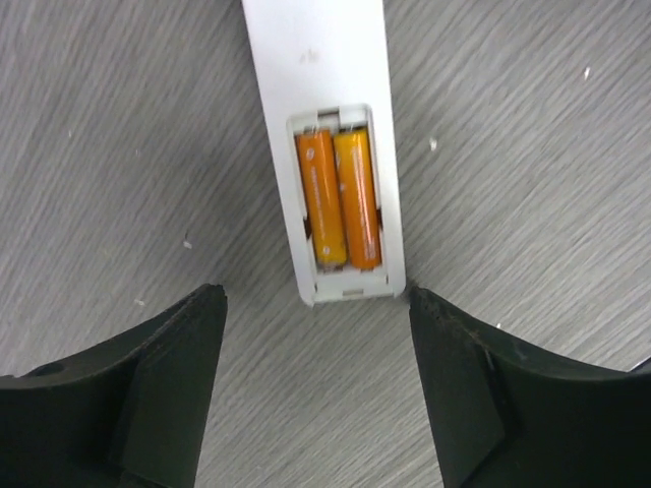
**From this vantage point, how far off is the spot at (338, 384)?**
Around 17.3 centimeters.

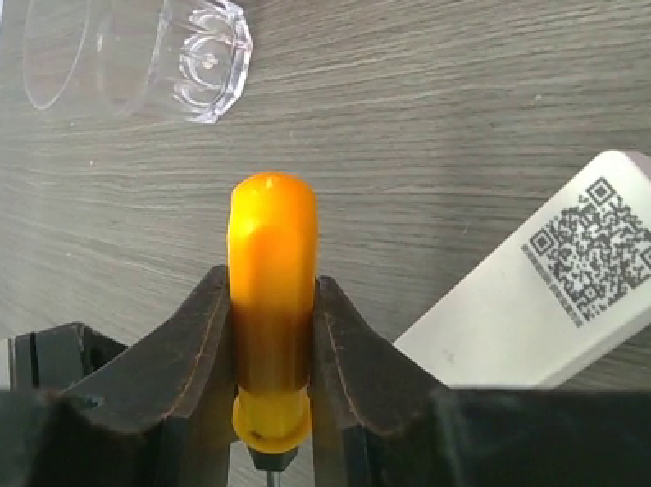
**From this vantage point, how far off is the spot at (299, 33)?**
Around 28.9 centimeters.

